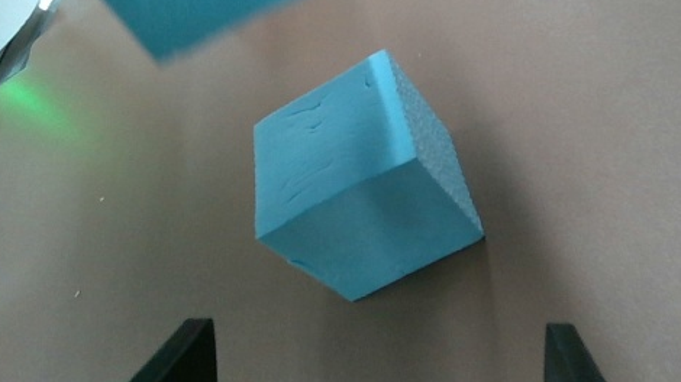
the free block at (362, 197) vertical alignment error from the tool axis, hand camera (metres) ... up 0.03
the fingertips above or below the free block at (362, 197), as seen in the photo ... below
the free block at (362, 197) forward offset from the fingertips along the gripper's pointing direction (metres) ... 0.03
